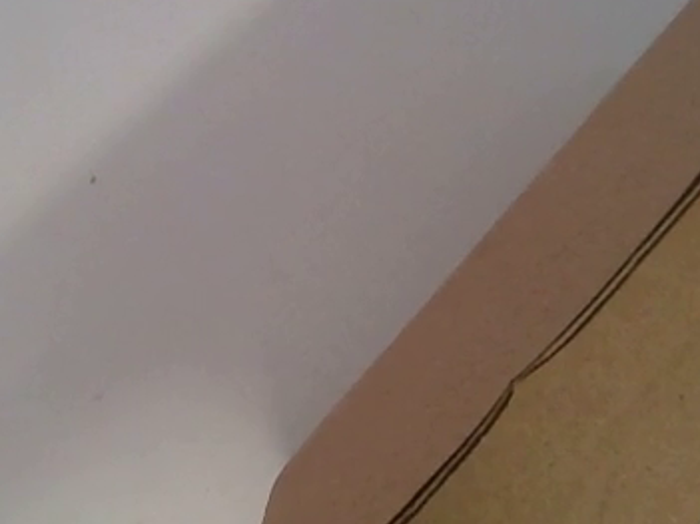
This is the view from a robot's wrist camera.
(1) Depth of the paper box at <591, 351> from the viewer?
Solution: roughly 208 mm
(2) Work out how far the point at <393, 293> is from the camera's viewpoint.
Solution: roughly 218 mm
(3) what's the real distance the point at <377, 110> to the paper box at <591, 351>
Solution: roughly 88 mm
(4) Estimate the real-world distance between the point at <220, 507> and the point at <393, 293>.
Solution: roughly 74 mm
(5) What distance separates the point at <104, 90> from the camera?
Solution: roughly 225 mm
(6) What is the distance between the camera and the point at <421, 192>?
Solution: roughly 223 mm
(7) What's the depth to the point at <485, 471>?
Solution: roughly 202 mm
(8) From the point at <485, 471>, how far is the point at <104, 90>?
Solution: roughly 150 mm
